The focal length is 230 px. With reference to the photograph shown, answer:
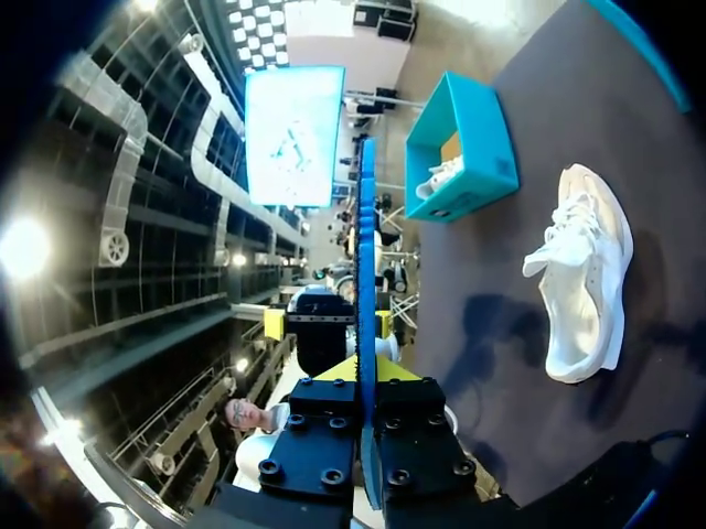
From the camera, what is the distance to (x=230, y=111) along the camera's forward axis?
3.61 m

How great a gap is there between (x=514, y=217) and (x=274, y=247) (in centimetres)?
683.9

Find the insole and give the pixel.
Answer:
(364, 276)

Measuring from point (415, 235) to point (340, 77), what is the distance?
2514mm

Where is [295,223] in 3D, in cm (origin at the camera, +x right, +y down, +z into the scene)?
(-217.4, -142.1, 655.3)

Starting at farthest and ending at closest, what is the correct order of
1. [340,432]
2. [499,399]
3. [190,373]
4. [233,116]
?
[233,116], [190,373], [499,399], [340,432]

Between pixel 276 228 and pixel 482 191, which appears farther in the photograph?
pixel 276 228

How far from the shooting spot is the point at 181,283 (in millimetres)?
3433

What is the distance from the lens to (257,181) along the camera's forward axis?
147.7 centimetres

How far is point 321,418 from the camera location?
0.07m

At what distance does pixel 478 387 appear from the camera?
476 mm

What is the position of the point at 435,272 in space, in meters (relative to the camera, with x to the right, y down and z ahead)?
(0.238, 0.006, 0.807)

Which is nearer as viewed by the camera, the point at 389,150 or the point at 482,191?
the point at 482,191

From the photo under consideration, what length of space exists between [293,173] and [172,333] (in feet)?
12.27

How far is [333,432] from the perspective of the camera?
2.41 inches

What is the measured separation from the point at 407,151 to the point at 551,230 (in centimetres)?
63.0

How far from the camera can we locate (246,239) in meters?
5.70

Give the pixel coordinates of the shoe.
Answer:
(585, 276)

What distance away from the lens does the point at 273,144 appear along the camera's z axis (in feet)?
4.30
